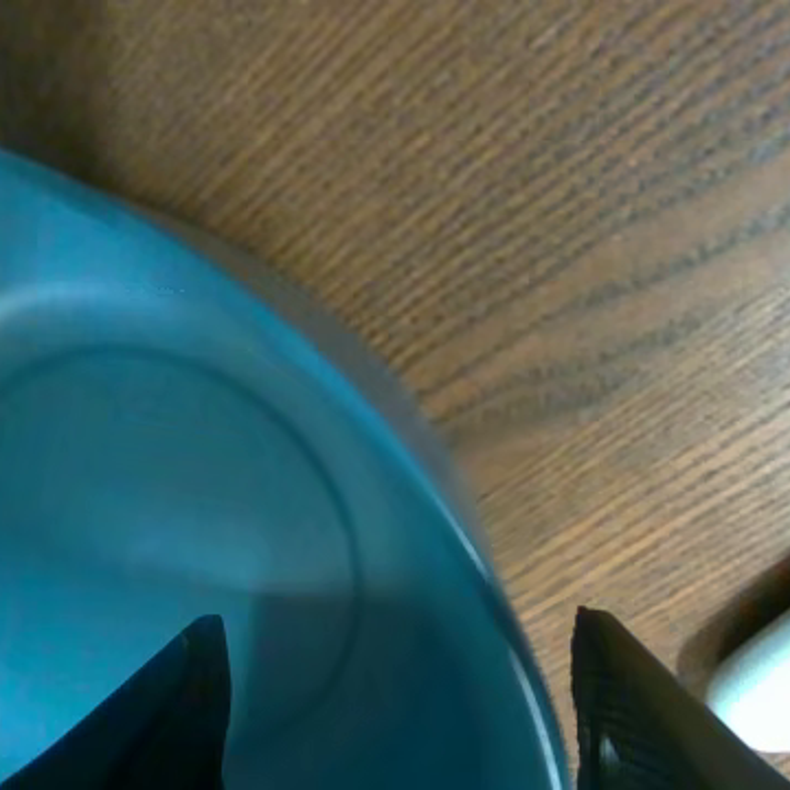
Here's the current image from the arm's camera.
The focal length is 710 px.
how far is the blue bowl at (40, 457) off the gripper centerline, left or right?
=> 0.069 meters left.
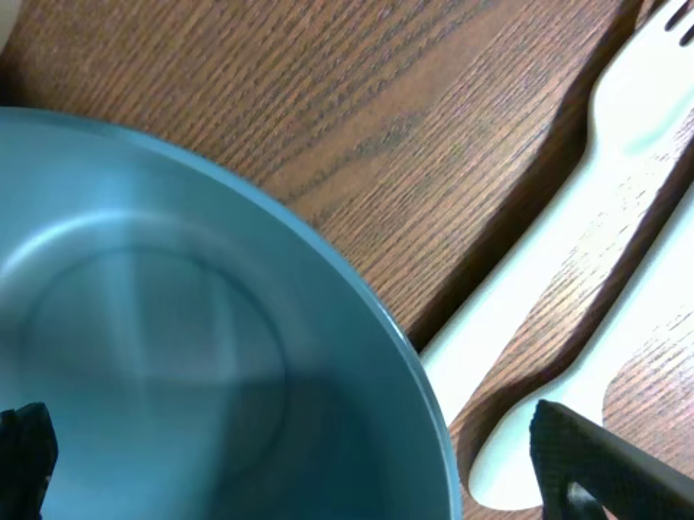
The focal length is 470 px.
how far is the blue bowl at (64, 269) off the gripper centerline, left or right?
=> 0.070 meters left.
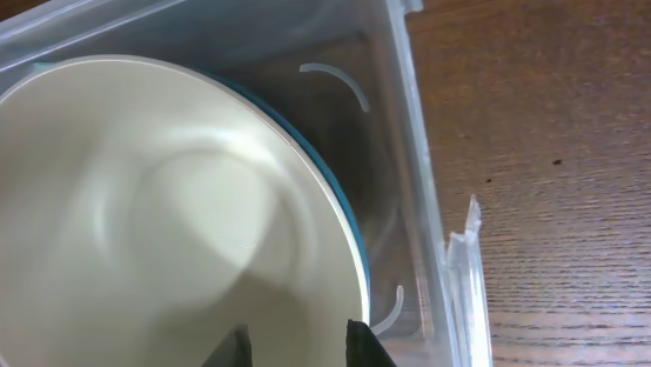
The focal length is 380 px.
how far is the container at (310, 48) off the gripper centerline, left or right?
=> 0.010 meters right.
